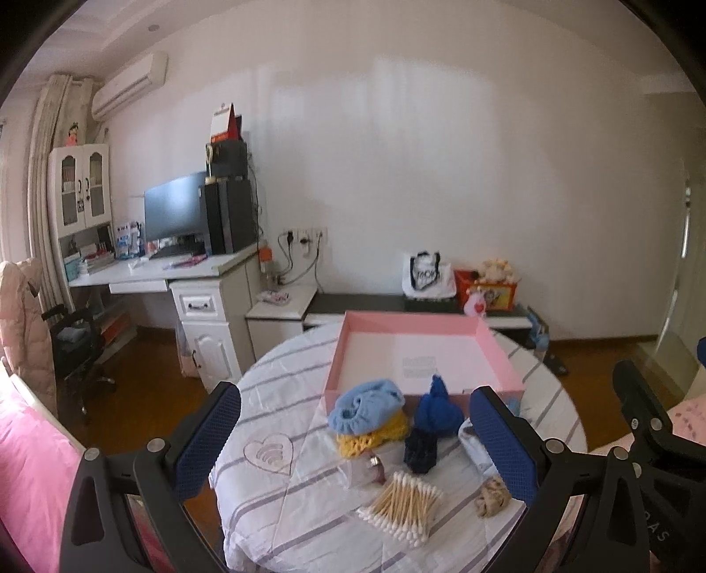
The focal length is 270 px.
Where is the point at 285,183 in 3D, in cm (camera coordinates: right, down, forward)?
(-41.1, -72.6, 149.4)

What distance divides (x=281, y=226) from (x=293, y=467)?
5.047ft

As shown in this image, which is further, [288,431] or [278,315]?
[278,315]

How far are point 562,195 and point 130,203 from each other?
3.179 meters

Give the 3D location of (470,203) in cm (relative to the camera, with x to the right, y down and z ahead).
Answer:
(68.3, -60.6, 146.3)

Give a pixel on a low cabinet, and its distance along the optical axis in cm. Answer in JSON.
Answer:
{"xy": [397, 304], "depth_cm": 149.6}

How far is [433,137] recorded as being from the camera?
1.322 meters

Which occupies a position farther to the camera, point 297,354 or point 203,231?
point 203,231

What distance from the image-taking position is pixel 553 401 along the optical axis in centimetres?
31.1

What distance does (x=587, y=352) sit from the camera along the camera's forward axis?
1.580 meters

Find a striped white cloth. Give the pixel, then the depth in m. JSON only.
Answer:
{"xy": [287, 410], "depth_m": 0.353}

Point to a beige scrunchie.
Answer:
[492, 503]

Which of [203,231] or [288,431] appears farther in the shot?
[203,231]

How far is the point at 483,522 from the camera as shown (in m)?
0.187

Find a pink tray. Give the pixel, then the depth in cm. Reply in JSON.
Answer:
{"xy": [494, 348], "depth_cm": 42.5}

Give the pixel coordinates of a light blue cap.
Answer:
(366, 406)

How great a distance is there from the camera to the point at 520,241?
1.522 m

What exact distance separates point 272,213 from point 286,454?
1.542m

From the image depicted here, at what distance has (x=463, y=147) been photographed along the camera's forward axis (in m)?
1.330

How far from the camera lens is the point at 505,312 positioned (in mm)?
1431

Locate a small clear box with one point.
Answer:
(375, 467)

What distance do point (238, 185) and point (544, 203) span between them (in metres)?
1.871

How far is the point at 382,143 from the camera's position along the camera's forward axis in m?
1.366
